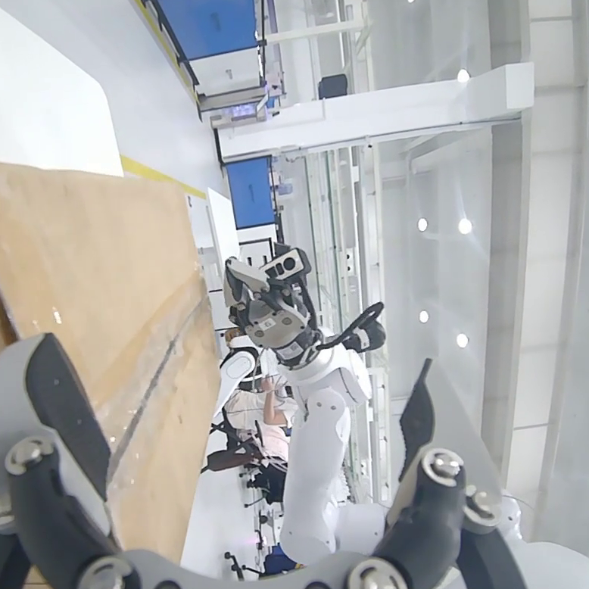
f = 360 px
Seen from the camera, the heavy white beam at (400,112) lies at a depth of 4.48 m.
The true width of the heavy white beam at (400,112) is 0.60 m.
End to end, the heavy white beam at (400,112) spans about 3.91 m.
